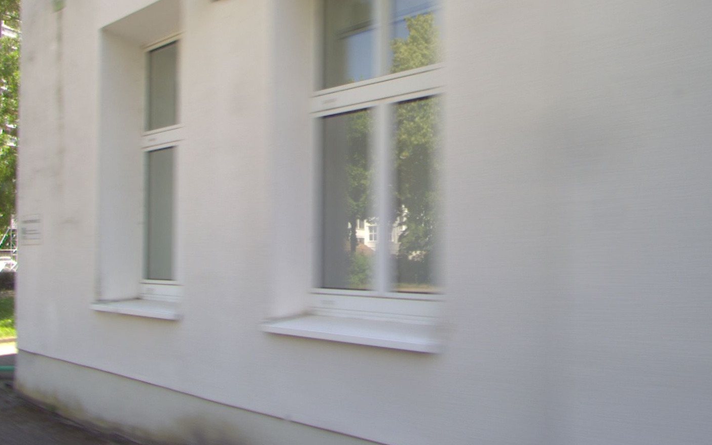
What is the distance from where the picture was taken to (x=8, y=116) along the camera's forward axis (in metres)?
14.7

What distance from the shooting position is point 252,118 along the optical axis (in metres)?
3.21

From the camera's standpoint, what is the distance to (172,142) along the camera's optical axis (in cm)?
436

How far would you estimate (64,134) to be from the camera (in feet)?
15.3

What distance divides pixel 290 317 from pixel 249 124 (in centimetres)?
122

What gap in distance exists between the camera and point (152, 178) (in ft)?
15.1

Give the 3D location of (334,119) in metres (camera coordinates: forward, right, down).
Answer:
(3.32, -0.14, -0.65)

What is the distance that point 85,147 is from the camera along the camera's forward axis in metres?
4.42

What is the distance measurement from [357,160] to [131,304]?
241 centimetres

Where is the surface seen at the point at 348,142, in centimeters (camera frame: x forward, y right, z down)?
(383, -5, -59)

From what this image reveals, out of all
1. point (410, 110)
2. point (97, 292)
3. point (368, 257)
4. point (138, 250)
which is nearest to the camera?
point (410, 110)

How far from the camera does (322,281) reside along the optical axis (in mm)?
3382

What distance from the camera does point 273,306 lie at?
305cm

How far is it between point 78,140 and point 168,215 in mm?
980

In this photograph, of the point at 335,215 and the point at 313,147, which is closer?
the point at 313,147

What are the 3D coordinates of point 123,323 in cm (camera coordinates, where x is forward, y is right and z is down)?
(386, -180, 76)

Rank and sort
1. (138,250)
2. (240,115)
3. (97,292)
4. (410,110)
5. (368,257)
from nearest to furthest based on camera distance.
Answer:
1. (410,110)
2. (240,115)
3. (368,257)
4. (97,292)
5. (138,250)

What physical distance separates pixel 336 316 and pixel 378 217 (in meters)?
0.68

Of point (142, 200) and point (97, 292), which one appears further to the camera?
point (142, 200)

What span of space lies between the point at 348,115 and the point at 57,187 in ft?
10.3

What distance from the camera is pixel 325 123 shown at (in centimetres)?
341

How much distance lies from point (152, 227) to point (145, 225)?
2.5 inches

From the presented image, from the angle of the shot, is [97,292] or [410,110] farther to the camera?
[97,292]
